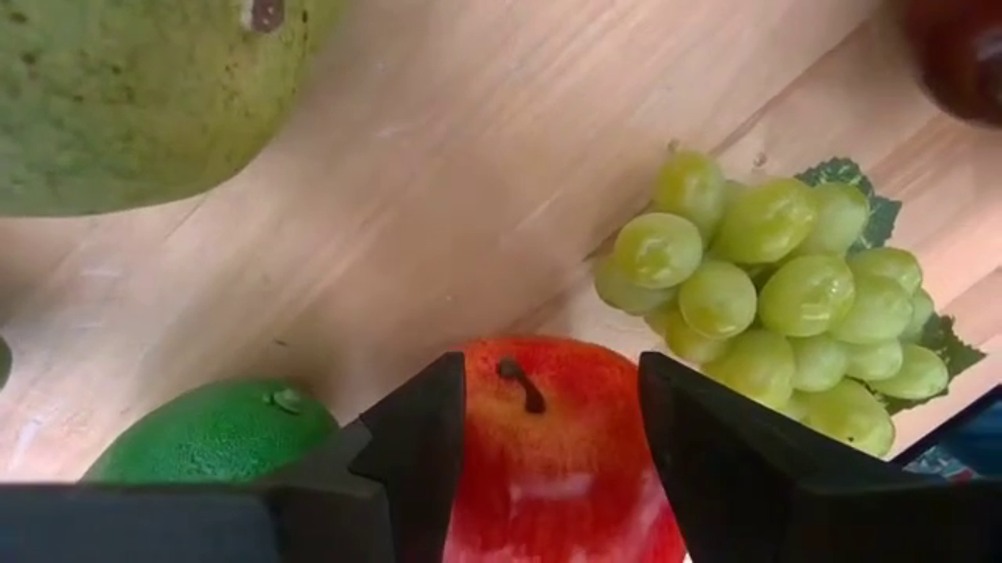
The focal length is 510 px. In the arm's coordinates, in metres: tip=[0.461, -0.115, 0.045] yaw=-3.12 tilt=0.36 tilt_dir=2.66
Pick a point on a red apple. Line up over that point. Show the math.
Red apple: pixel (561, 501)
Spot straight below the gripper: (552, 374)
Error right in the picture ≈ -0.008 m
Error up in the picture ≈ -0.009 m
Picture right, in the arm's axes = (cos(yaw), sin(yaw)) = (cos(-3.12), sin(-3.12)) = (-1.000, -0.022)
Picture up, in the arm's axes = (-sin(yaw), cos(yaw)) = (0.022, -1.000)
Move = error right · picture right + error up · picture up = -0.008 · (-1.000, -0.022) + (-0.009) · (0.022, -1.000) = (0.008, 0.009) m
Goal = tip + move = (0.461, -0.115) + (0.008, 0.009) = (0.469, -0.106) m
Distance to move = √(0.008² + 0.009²) = 0.012 m
Already lined up (within 0.02 m)? 0.012 < 0.02, so yes
